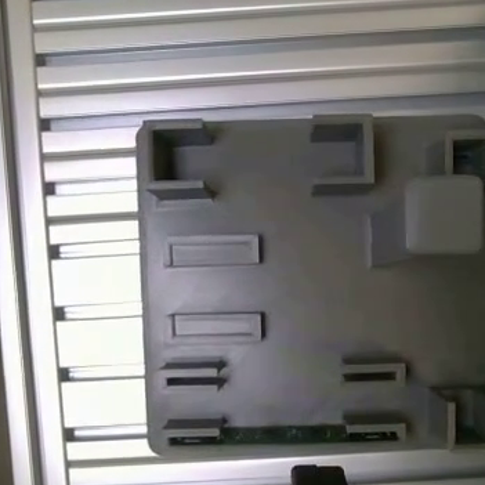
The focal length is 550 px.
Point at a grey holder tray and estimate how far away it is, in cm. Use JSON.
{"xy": [315, 248], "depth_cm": 33.5}
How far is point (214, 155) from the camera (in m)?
0.334
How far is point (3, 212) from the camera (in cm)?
34.4
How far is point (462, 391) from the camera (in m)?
0.332
